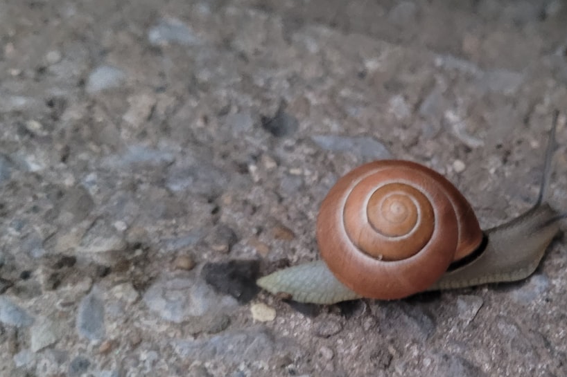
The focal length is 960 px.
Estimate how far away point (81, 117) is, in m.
0.147
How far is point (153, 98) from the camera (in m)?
0.151
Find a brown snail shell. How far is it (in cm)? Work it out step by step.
Position in the image: (394, 229)
Edges: (318, 238), (476, 218)
Size in pixels = sqrt((476 - 318)^2 + (238 - 218)^2) = 159 px
Physical size: about 2.1 cm
Distance from the camera = focal length * physical size / size in pixels = 960 * 2.1 / 159 = 12.7 cm
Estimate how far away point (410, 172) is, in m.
0.129
